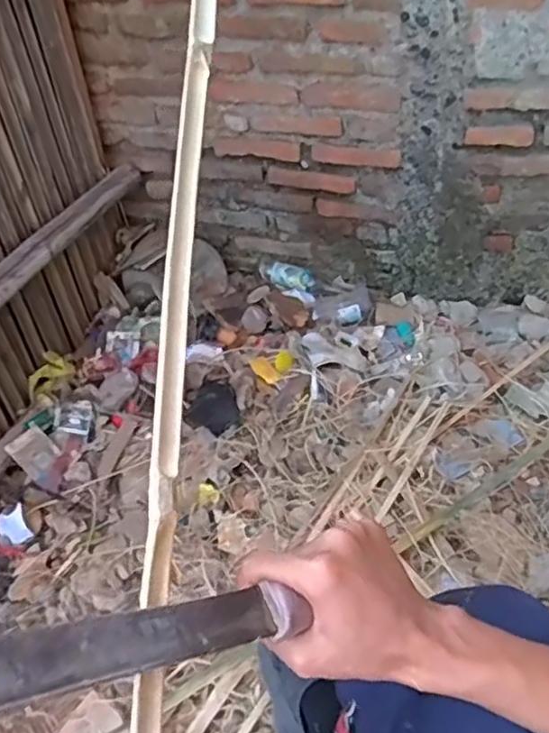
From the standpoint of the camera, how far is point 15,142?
51.81 inches

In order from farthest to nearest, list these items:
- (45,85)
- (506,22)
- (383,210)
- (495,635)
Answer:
(383,210) → (45,85) → (506,22) → (495,635)

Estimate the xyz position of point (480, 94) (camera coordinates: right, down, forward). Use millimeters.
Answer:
(436, -578, 1299)

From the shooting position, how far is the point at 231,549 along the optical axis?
1.180 metres

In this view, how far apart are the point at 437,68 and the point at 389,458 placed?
0.815 meters

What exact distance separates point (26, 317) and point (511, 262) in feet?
3.740

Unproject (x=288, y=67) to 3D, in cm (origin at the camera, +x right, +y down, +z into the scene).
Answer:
(3.4, -66.1, 138.5)

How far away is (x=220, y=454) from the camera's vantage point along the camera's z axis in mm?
1295

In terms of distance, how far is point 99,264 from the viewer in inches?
63.98

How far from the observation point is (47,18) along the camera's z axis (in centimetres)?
135.6

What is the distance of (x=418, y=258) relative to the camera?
1.567 metres

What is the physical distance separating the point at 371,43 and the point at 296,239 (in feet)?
1.754

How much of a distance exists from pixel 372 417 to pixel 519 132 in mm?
709

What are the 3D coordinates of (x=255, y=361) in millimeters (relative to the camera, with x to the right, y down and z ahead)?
(-40, -13, 1470)

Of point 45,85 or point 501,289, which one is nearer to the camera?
point 45,85

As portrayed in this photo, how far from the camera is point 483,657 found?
1.339 ft

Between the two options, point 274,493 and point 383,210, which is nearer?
point 274,493

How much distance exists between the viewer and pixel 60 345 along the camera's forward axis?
1.545 meters

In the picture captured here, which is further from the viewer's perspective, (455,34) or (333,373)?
(333,373)

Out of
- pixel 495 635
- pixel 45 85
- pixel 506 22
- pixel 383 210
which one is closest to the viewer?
pixel 495 635

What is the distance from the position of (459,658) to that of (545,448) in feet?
3.247

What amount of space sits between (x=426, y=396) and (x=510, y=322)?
0.359 meters

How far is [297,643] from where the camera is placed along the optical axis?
40.4 cm
